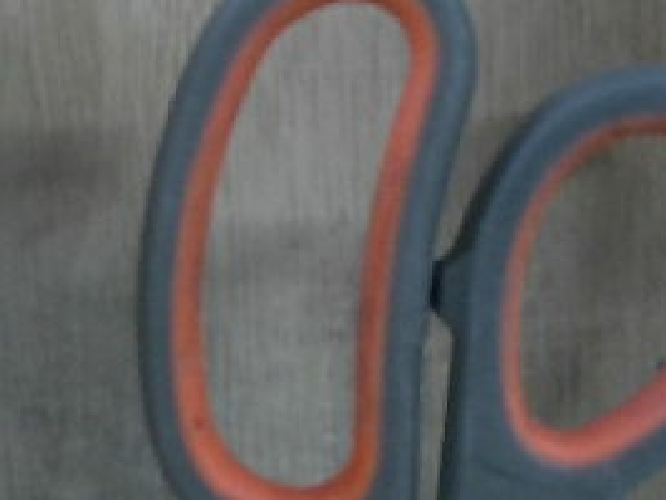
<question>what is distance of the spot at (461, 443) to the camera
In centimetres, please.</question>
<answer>14 cm</answer>
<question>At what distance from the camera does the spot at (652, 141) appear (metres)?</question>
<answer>0.19 m</answer>
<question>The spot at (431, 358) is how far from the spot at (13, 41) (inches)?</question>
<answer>3 in</answer>
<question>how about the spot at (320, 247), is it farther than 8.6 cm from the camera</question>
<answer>yes</answer>
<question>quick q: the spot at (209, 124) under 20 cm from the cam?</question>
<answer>yes</answer>
